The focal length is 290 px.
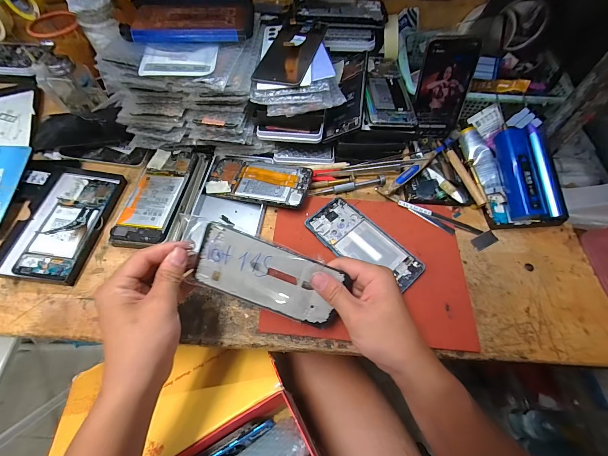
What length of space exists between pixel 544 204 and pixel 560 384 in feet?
1.007

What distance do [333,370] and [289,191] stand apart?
27.0 cm

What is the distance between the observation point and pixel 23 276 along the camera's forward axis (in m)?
0.372

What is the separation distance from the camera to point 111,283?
260 mm

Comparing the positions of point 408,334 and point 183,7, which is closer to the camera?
point 408,334

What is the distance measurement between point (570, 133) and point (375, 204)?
0.907 ft

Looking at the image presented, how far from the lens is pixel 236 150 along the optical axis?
0.460m

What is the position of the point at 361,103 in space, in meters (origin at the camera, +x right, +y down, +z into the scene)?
(0.084, -0.182, 0.429)

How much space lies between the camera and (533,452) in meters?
0.660

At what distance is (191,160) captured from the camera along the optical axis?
45.3cm

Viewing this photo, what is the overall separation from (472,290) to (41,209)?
1.963 ft

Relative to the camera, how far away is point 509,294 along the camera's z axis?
36.8 cm

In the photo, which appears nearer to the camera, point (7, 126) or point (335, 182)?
point (335, 182)

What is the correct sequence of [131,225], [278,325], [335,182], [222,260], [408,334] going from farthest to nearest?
[335,182] > [131,225] > [278,325] > [222,260] > [408,334]

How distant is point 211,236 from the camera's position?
0.301 m

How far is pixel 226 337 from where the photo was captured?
1.133 feet

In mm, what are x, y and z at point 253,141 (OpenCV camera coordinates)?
(-78, -134, 453)

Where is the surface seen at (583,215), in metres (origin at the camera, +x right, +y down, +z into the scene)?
(0.532, -0.023, 0.556)

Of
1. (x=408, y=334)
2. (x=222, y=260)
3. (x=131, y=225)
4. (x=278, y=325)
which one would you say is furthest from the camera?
(x=131, y=225)

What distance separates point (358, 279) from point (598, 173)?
585 millimetres

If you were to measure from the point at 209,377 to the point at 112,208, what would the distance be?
0.917 feet

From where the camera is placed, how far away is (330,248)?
1.290 ft

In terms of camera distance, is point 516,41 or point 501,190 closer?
point 501,190
